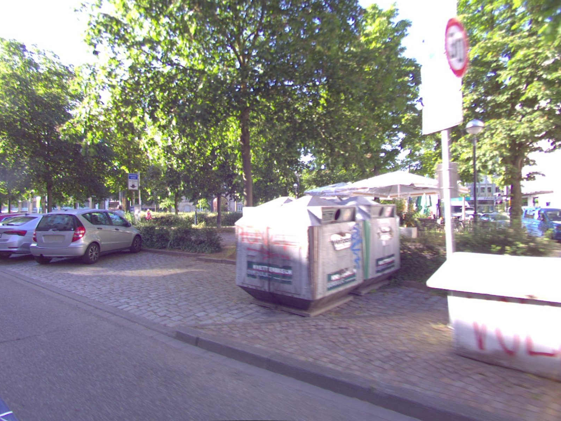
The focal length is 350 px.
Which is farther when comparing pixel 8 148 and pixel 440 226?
pixel 8 148

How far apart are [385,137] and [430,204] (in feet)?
61.9

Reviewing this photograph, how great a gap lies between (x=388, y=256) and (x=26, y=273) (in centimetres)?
901

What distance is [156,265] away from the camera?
9.83 meters

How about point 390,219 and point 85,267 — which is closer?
point 390,219

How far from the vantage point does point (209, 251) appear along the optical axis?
426 inches

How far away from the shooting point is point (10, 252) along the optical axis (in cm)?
987

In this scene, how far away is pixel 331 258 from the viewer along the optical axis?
4888 mm

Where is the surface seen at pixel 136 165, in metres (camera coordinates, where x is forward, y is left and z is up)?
(25.23, 10.69, 3.26)

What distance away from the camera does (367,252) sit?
5748 mm

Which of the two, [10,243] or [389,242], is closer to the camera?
[389,242]

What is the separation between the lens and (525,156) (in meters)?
16.1

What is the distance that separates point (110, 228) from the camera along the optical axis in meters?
10.7

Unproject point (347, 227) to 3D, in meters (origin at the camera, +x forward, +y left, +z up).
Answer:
(5.21, -0.98, -0.24)

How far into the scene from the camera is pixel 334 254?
16.2 feet

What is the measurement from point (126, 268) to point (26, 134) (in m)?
12.4

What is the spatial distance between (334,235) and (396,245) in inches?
85.1

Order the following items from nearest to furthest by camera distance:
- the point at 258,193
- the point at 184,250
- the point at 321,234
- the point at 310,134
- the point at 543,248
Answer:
the point at 321,234, the point at 543,248, the point at 310,134, the point at 184,250, the point at 258,193

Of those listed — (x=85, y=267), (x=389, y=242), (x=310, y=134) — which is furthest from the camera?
(x=85, y=267)

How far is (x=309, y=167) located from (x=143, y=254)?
22.4ft

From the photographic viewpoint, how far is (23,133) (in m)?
16.7

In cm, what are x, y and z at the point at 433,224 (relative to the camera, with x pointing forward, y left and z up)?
(662, -278, -24)

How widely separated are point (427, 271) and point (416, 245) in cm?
84
